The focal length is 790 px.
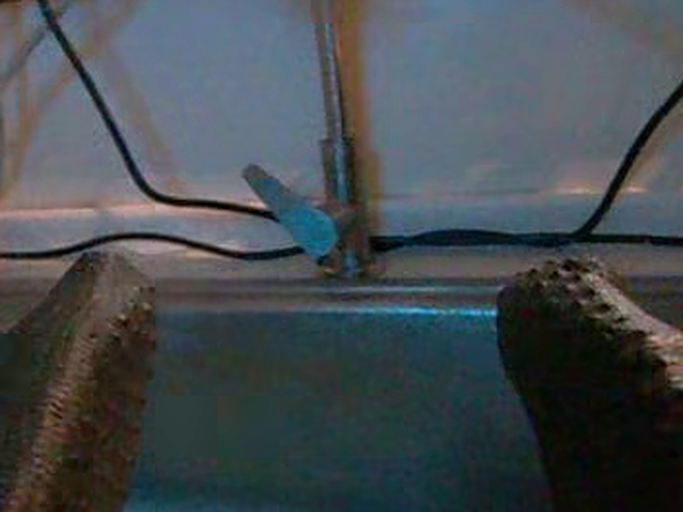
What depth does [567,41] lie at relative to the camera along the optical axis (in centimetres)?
47.4

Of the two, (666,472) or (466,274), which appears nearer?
(666,472)

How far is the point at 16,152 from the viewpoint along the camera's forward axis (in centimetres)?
58.2

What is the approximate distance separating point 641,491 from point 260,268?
463mm

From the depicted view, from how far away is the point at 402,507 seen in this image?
0.483 metres

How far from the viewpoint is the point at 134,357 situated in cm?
8.9

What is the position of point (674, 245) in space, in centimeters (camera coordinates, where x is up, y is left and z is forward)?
(0.7, -20.4, 49.4)

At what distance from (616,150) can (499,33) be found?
0.103 meters

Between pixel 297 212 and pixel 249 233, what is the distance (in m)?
0.090

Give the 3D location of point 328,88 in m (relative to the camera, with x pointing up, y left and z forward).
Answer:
(0.101, 0.007, 0.464)

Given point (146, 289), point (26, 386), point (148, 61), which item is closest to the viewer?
point (26, 386)

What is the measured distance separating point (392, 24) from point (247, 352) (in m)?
0.225

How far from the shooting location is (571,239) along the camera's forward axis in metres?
0.508

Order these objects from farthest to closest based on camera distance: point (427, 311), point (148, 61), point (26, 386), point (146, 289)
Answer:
point (148, 61) > point (427, 311) > point (146, 289) > point (26, 386)

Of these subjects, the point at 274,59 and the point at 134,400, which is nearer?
the point at 134,400

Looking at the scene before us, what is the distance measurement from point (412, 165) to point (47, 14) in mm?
252

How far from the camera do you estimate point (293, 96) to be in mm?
509

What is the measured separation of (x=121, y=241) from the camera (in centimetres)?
58.0

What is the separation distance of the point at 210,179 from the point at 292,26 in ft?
0.400

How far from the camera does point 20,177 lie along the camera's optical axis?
23.25 inches

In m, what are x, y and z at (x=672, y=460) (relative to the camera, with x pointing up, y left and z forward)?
(-0.018, -0.029, 0.070)

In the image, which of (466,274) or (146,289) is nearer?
(146,289)

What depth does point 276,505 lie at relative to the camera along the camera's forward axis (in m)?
0.502
